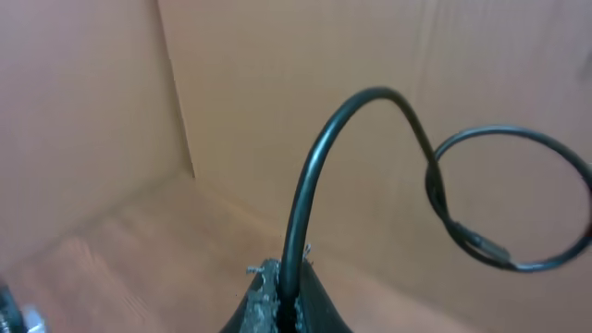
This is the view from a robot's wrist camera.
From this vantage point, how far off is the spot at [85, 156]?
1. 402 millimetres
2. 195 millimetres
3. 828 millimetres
3

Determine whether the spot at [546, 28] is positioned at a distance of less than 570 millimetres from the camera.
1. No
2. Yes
2

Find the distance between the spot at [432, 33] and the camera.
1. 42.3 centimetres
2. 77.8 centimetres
1

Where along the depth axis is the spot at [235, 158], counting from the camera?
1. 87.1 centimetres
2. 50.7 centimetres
1

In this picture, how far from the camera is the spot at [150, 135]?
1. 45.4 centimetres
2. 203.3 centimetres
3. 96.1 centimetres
3

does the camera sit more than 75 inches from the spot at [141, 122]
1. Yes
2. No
2

